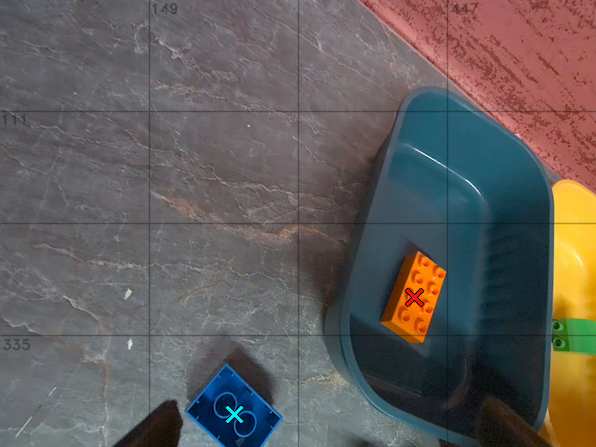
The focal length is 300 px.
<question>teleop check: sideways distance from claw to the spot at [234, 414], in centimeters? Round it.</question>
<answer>6 to the left</answer>
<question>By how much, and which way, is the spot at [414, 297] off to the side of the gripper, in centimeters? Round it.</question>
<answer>7 to the right</answer>
